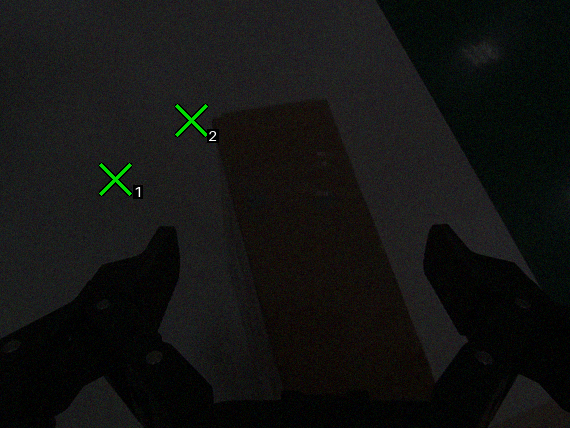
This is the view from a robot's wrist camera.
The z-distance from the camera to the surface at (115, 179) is 0.406 m.
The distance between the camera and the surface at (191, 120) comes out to 0.432 m.
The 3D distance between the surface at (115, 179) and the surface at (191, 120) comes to 0.104 m.
